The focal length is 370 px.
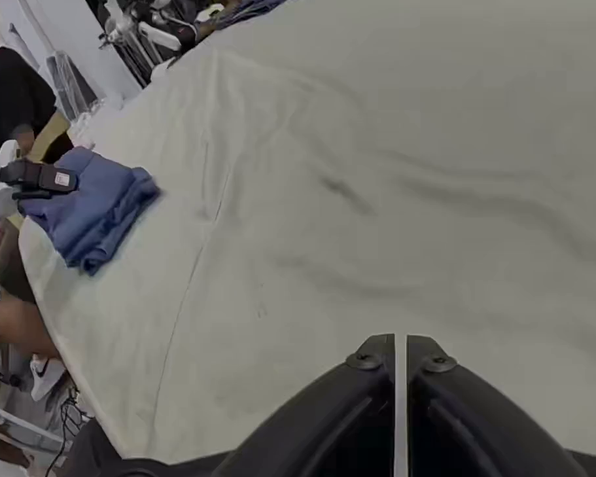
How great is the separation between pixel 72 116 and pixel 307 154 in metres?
4.442

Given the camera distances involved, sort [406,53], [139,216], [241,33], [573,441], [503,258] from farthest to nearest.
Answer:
[241,33] > [139,216] > [406,53] > [503,258] > [573,441]

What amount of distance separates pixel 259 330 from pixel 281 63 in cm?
44.7

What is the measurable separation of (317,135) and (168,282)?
19.0 centimetres

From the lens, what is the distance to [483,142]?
23.0cm

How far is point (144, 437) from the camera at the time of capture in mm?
230

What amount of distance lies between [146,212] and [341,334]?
0.314 metres

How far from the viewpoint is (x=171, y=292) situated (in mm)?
309

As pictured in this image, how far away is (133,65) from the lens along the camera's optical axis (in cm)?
378.2

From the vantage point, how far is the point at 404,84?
33.0 cm

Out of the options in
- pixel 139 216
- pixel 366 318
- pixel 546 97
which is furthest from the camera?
pixel 139 216

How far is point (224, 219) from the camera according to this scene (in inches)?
13.04

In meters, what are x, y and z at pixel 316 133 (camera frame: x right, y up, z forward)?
(0.016, 0.100, 0.346)

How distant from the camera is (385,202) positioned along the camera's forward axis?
24.5 cm

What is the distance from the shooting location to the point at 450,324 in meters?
0.169

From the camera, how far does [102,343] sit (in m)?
0.321

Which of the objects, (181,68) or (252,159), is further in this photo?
(181,68)

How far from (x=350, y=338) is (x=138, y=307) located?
212 millimetres

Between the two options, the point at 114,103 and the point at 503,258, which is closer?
the point at 503,258

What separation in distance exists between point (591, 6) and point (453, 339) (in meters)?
0.398

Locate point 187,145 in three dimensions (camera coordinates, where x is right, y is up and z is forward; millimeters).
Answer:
(-157, 121, 497)

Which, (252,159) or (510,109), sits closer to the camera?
(510,109)

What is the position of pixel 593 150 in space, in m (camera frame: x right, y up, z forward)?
(0.181, 0.050, 0.175)
